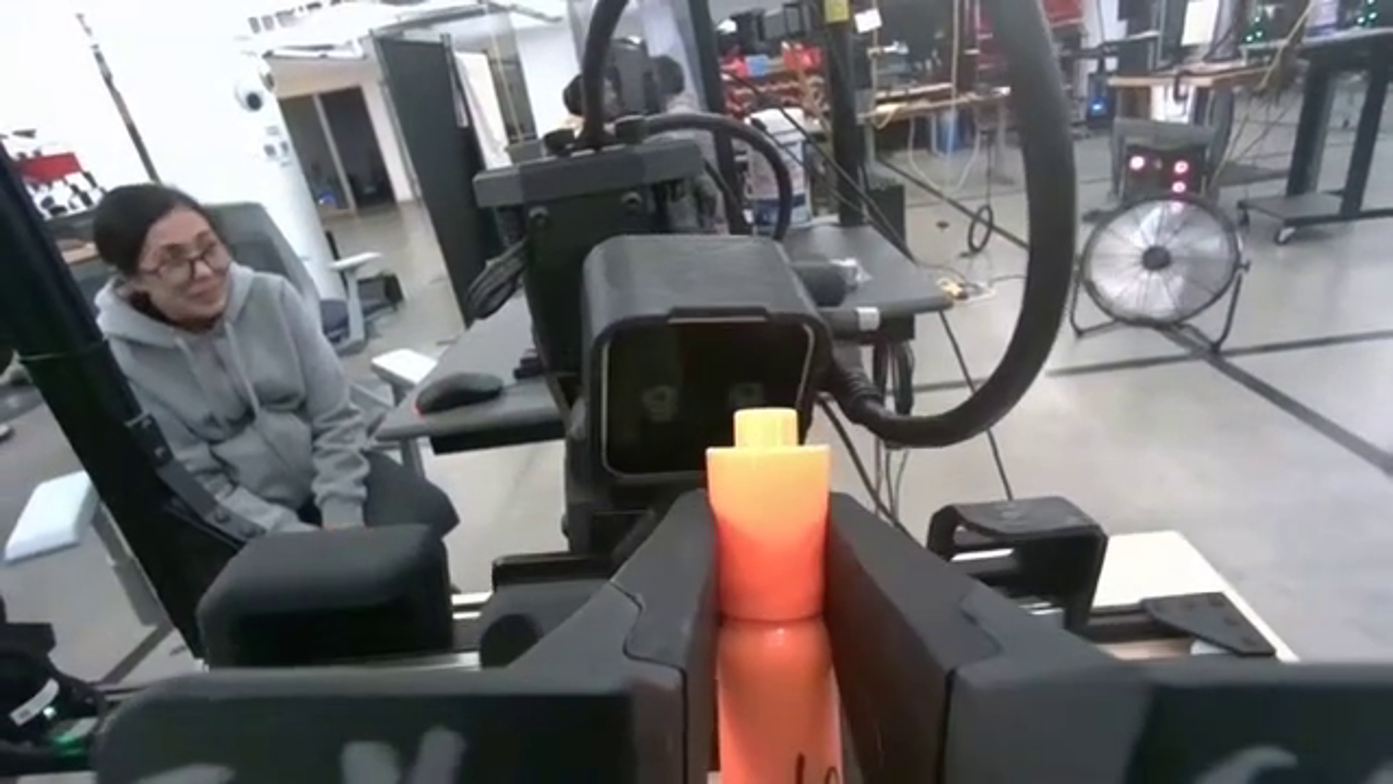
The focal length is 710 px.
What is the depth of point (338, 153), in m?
4.530
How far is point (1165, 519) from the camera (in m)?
1.974
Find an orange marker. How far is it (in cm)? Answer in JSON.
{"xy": [767, 475], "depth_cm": 9.3}
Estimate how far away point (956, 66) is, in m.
4.233
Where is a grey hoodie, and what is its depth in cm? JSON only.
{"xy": [240, 384], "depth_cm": 115.2}
